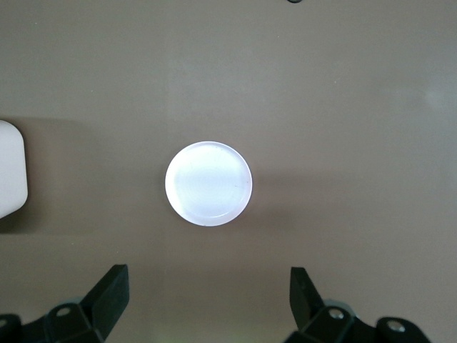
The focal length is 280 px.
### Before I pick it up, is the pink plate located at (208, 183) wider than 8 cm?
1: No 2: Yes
2

